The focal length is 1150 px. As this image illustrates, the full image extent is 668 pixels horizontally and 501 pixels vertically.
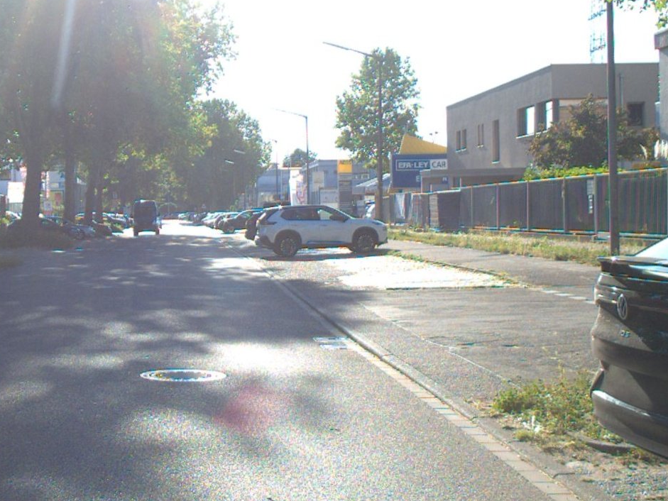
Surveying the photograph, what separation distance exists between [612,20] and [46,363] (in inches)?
691

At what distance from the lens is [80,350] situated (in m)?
13.3

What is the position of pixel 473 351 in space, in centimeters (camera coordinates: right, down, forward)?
(155, 107, 1303)

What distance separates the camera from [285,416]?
922cm

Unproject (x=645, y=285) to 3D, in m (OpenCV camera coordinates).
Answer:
(1.56, 0.17, 5.97)

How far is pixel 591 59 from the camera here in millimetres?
56921

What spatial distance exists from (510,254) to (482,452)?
2357 cm

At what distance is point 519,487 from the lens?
6.85 metres

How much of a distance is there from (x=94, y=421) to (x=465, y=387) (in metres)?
3.58

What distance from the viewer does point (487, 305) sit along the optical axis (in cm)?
1839

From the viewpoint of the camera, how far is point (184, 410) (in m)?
9.23

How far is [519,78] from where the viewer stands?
203 ft

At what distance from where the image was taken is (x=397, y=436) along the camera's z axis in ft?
27.5

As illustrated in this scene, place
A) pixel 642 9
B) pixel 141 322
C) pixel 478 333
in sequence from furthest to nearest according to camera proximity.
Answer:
pixel 642 9, pixel 141 322, pixel 478 333

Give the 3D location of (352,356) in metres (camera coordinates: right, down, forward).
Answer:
(0.20, 1.15, 13.16)

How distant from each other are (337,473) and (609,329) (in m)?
1.81

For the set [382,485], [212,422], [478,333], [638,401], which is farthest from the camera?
[478,333]

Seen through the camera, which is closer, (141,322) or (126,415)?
(126,415)

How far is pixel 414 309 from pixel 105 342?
5.81m

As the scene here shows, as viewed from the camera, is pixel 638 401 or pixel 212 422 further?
pixel 212 422

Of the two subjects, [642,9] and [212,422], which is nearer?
[212,422]

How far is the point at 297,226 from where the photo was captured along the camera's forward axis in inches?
1565

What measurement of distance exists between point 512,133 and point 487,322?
48.0 m
